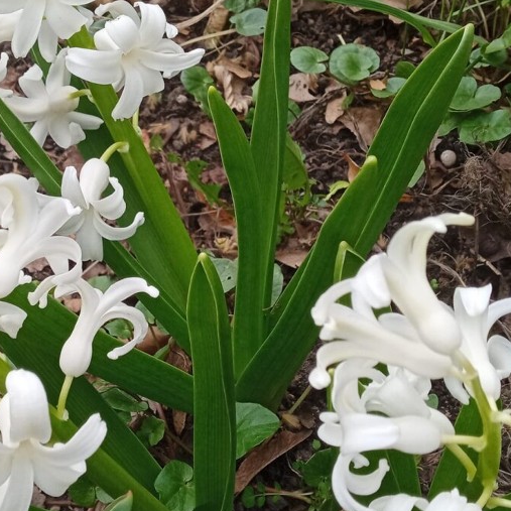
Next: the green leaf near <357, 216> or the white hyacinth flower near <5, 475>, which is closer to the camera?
The white hyacinth flower.

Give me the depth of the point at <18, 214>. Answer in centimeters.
29.6 cm.

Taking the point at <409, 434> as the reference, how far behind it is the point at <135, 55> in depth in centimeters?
10.0 cm.

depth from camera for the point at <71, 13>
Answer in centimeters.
34.8 cm.

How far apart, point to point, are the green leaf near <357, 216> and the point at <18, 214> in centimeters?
10.0 cm.

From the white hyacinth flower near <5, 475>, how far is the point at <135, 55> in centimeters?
14.2 cm.

